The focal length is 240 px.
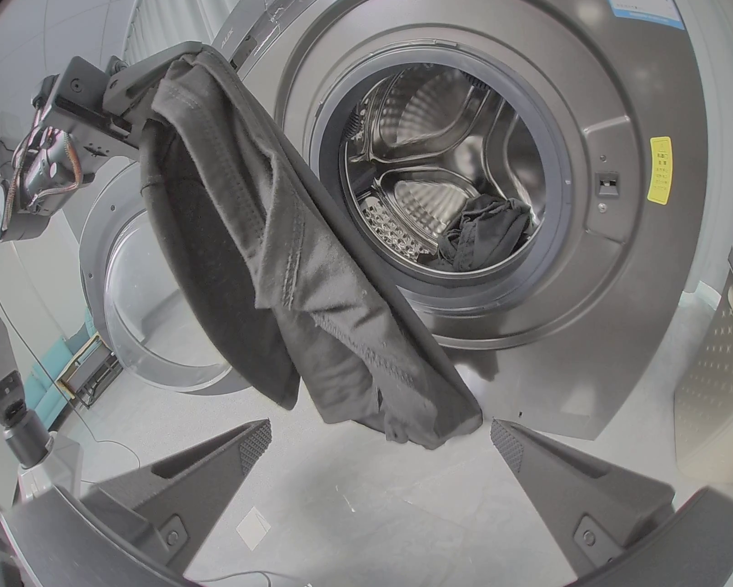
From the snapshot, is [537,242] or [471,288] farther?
[471,288]

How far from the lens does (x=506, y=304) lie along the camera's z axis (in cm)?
26.1

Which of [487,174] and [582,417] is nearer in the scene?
[582,417]

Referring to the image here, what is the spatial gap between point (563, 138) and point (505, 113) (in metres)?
0.300

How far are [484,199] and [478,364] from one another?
295 millimetres

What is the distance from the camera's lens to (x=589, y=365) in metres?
0.223

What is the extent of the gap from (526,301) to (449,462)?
0.371m

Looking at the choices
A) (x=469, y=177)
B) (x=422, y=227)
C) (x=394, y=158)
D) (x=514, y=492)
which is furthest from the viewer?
(x=422, y=227)

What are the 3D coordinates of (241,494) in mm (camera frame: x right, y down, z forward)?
(-338, 529, 457)

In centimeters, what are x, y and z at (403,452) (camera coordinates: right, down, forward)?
(8.0, 35.1, 45.1)

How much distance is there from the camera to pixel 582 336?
0.213 meters

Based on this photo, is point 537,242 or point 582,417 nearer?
point 537,242

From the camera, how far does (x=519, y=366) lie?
299 mm

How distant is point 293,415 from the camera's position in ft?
2.108

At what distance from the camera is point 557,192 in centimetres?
16.3

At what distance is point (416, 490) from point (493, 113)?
29.34 inches

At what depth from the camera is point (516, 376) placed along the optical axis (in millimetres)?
313

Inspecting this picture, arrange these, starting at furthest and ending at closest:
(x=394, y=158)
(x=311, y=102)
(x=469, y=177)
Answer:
(x=394, y=158), (x=469, y=177), (x=311, y=102)

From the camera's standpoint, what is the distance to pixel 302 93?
0.244 m

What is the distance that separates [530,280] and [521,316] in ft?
0.182

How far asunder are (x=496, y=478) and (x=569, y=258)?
0.417m

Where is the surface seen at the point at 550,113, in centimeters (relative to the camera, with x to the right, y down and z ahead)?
(14.6, -14.8, 13.1)

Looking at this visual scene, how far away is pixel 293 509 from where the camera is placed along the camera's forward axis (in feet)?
1.324
